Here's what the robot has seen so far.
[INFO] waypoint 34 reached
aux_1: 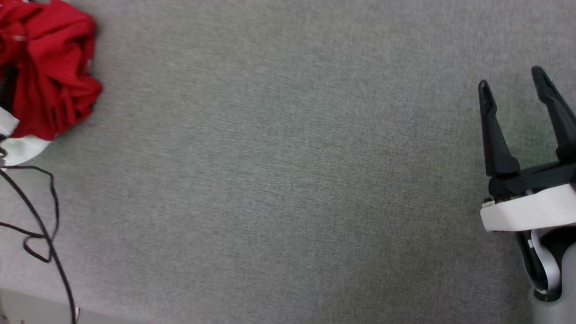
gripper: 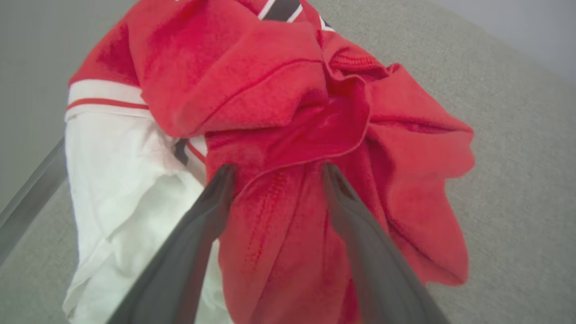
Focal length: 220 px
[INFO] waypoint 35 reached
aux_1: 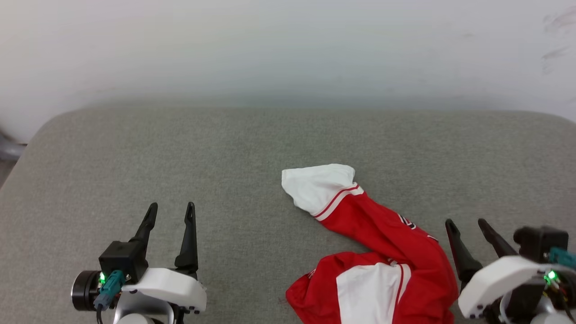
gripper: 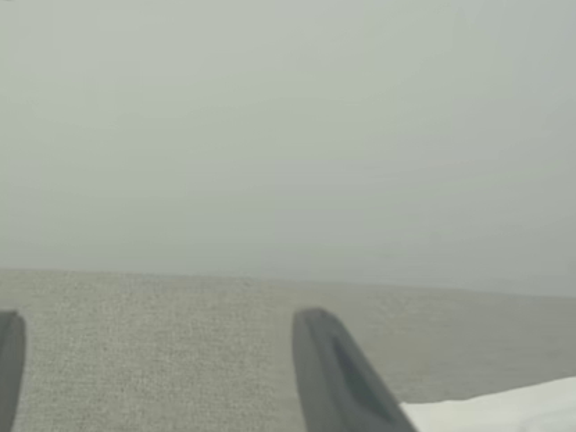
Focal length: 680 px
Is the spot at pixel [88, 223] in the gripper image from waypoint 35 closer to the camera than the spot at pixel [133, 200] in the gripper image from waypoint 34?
no
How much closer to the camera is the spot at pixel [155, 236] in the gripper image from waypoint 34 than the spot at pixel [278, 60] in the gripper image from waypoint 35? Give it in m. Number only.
0.503
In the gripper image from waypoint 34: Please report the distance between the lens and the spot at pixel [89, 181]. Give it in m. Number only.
0.121
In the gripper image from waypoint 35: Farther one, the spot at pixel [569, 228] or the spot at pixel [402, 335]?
spot at pixel [569, 228]
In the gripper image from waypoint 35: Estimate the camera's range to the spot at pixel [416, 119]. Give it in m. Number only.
0.666
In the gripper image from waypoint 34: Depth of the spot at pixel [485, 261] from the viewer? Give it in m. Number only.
0.144
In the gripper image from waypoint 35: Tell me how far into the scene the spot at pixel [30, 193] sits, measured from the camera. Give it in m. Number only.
0.626
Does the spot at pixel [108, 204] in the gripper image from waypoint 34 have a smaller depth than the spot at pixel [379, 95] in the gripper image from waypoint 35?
yes
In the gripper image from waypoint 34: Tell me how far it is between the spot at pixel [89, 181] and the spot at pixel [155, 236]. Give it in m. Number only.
0.049
